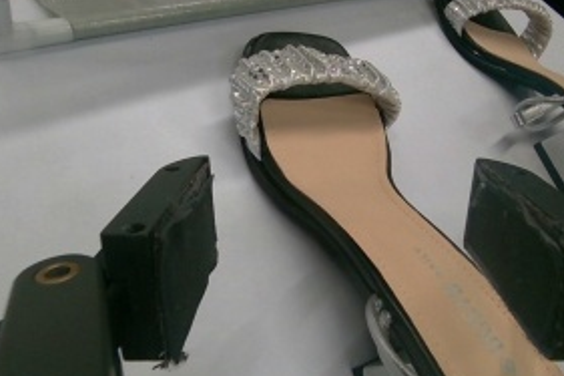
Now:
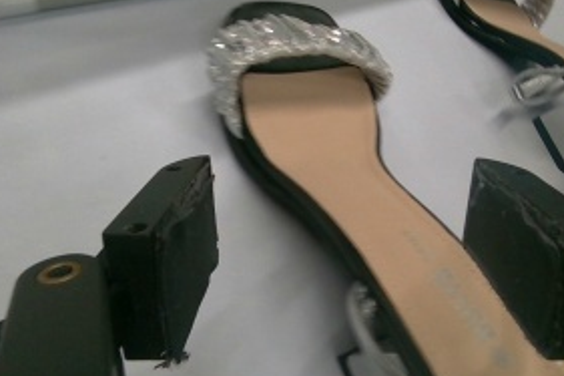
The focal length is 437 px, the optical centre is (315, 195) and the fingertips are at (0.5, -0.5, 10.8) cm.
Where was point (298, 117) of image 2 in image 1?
[313, 140]
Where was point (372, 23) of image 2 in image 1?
[380, 52]
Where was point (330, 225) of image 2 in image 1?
[345, 241]
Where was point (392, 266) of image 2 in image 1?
[405, 281]
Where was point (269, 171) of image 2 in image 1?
[287, 191]
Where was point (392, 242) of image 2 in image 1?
[405, 258]
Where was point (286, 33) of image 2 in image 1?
[303, 62]
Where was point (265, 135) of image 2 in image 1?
[283, 157]
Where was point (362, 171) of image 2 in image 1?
[374, 192]
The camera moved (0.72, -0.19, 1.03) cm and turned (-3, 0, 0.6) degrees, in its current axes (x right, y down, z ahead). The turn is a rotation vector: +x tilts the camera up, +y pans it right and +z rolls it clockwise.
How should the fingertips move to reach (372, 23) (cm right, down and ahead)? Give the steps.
In image 1: (380, 52)
Lens distortion: small
Corrected for the turn = (380, 52) rotated by (3, 0, -0.6) degrees = (380, 26)
Shift in x = 380 - 372 = 8 px, too small to triangulate
Estimated depth ≈ 31.0 cm
Right of the camera = (x - centre x) * depth / focal length = (372 - 315) * 31.0 / 437 = 4.0 cm
Down from the camera = (y - centre y) * depth / focal length = (23 - 195) * 31.0 / 437 = -12.2 cm
From the fingertips = (right, down, depth) - fingertips = (4.0, -12.2, 31.0) - (0.5, -0.5, 10.8) = (3.5, -11.7, 20.2) cm
Would closing now pinch that exact spot? no
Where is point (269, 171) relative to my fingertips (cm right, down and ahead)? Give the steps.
In image 1: (287, 191)
Lens distortion: small
Corrected for the turn = (287, 191) rotated by (3, 0, -0.6) degrees = (287, 168)
Shift in x = 287 - 269 = 18 px
Pixels from centre = 287 - 315 = -28 px
Depth = (focal length * move right - pixels from centre * move ahead) / shift = (437 * 0.72 - (-28) * 1.03) / 18 = (314.64 - (-28.84)) / 18 = 343.48 / 18 = 19.1 cm
Right of the camera = (x - centre x) * depth / focal length = (269 - 315) * 19.1 / 437 = -2.0 cm
Down from the camera = (y - centre y) * depth / focal length = (171 - 195) * 19.1 / 437 = -1.0 cm
From the fingertips = (right, down, depth) - fingertips = (-2.0, -1.0, 19.1) - (0.5, -0.5, 10.8) = (-2.5, -0.5, 8.3) cm
Would closing now pinch that exact spot? no
